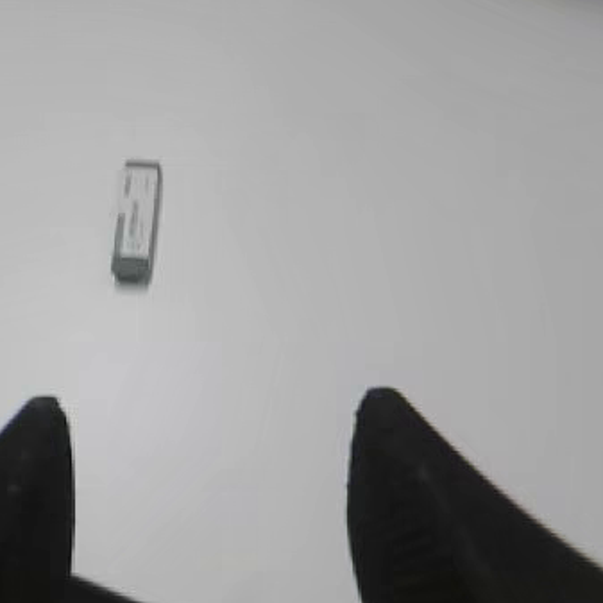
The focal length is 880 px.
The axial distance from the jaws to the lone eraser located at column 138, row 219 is 245 mm.
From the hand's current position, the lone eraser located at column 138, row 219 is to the left.
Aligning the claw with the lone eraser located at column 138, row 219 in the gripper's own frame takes 28 mm to the left and 55 mm down.
